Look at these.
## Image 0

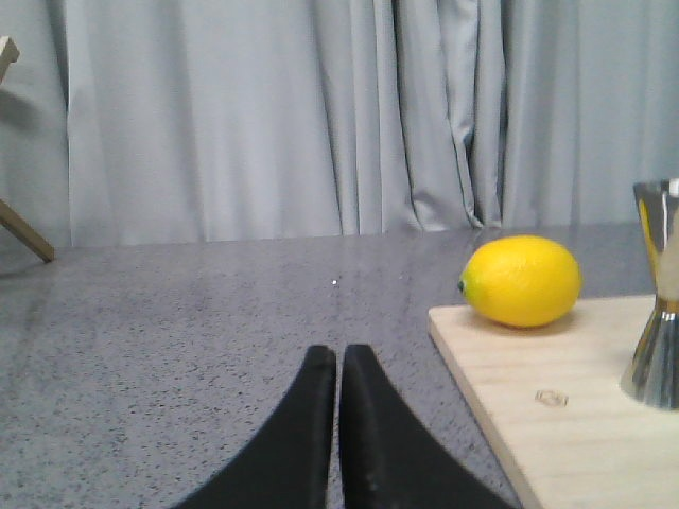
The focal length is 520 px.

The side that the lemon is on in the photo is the right.
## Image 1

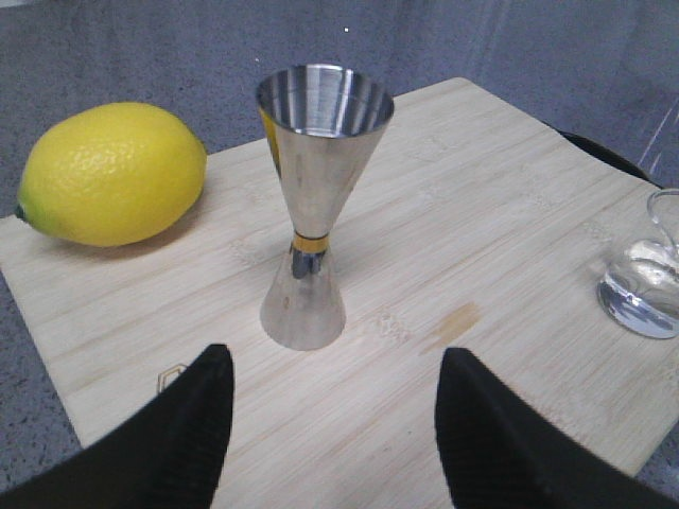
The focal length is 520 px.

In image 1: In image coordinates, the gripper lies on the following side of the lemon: right.
